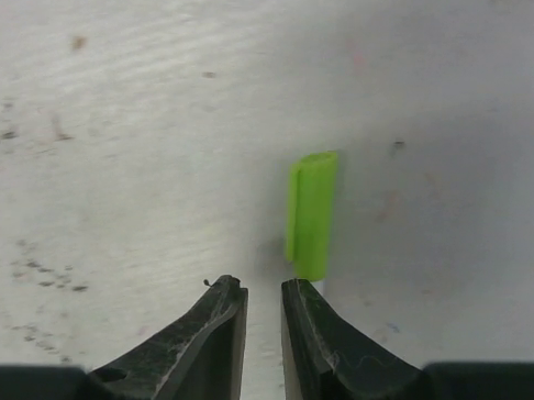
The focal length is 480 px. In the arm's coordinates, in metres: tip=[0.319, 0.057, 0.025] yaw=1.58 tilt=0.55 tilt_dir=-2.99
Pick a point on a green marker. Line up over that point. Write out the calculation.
Green marker: at (314, 169)
Going straight down, the gripper lands at: (267, 258)
Error right in the image ≈ 0.015 m
Error up in the image ≈ 0.033 m
Image right, in the arm's axes = (cos(yaw), sin(yaw)) = (cos(1.58), sin(1.58)) = (-0.009, 1.000)
Image up, in the arm's axes = (-sin(yaw), cos(yaw)) = (-1.000, -0.009)
Move = error right × image right + error up × image up = 0.015 × (-0.009, 1.000) + 0.033 × (-1.000, -0.009) = (-0.033, 0.015) m
Goal = tip + move = (0.319, 0.057) + (-0.033, 0.015) = (0.286, 0.072) m
Distance to move = √((-0.033)² + 0.015²) = 0.036 m
Lined up to begin with (within 0.02 m)? 0.036 ≥ 0.02, so no
